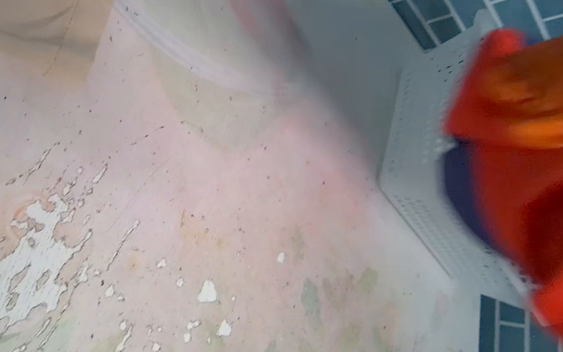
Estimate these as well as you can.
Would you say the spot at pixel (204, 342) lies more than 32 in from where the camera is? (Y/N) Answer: N.
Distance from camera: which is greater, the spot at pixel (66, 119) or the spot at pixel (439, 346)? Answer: spot at pixel (439, 346)
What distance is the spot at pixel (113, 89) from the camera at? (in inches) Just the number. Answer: 11.3
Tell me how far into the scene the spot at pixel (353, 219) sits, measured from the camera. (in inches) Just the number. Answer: 22.4
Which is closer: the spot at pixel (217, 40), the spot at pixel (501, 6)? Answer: spot at pixel (217, 40)
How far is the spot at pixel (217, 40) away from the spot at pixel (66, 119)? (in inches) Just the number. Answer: 6.8
